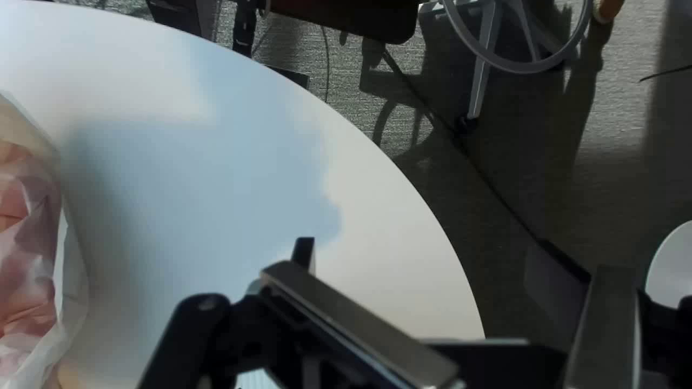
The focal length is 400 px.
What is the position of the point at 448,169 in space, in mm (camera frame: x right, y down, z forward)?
(359, -96, 1411)

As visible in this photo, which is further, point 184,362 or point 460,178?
point 460,178

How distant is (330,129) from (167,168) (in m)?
0.177

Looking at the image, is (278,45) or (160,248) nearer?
(160,248)

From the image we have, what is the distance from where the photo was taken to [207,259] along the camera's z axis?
16.87 inches

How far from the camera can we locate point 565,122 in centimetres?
150.1

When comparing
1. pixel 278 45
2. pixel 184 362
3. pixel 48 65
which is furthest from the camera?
pixel 278 45

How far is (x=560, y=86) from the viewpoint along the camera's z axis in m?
1.489

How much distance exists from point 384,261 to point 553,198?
1260mm

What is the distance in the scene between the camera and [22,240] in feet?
1.072

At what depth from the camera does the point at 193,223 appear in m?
0.422

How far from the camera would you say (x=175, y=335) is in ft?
0.299

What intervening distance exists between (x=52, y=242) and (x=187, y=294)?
0.133 meters

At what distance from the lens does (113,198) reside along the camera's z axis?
398 mm

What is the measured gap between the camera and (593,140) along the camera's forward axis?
1.531 meters

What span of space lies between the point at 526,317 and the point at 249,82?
1472 millimetres

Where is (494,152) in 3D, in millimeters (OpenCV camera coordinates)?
(534, -163, 1443)

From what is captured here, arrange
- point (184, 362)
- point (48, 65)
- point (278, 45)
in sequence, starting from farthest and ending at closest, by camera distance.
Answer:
point (278, 45) > point (48, 65) > point (184, 362)

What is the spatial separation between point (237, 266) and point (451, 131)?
44.52 inches

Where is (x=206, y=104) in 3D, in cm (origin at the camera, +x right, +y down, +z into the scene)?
(-14.7, -9.7, 41.3)

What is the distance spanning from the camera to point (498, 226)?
4.794 ft

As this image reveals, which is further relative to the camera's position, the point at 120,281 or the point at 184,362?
the point at 120,281

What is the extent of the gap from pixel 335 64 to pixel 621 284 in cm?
129.5
